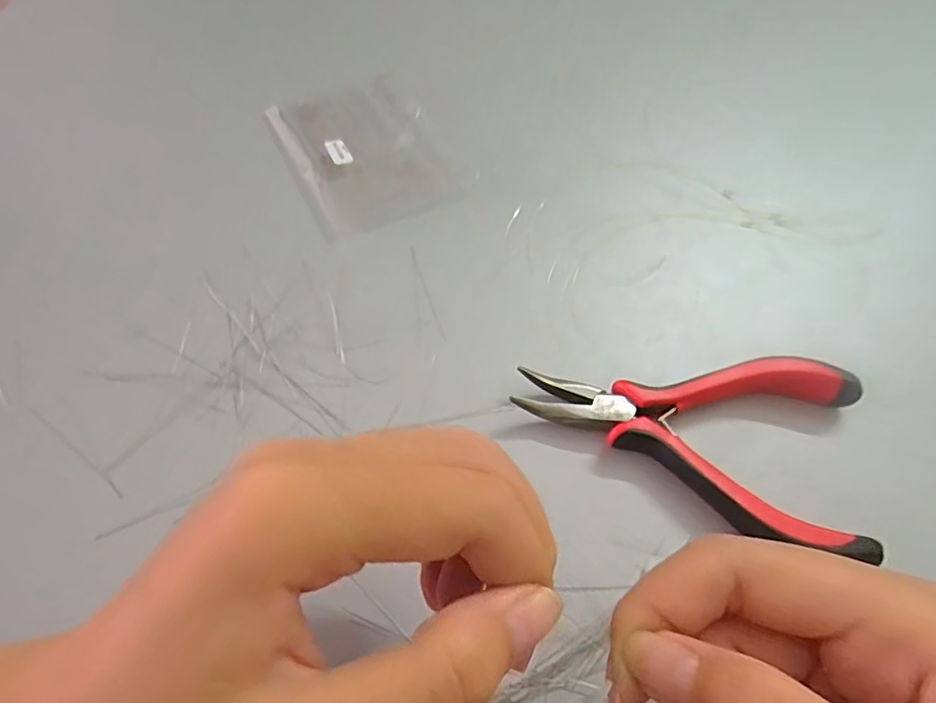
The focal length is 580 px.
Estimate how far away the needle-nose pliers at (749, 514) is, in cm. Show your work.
Edge pixels: (519, 368), (882, 561)
Physical size across the line of sight ≈ 14.5 cm
Size in pixels = √((882 − 519)² + (561 − 368)²) = 411 px
Depth = focal length × physical size ÷ size in pixels = 580 × 14.5 ÷ 411 = 20.5 cm
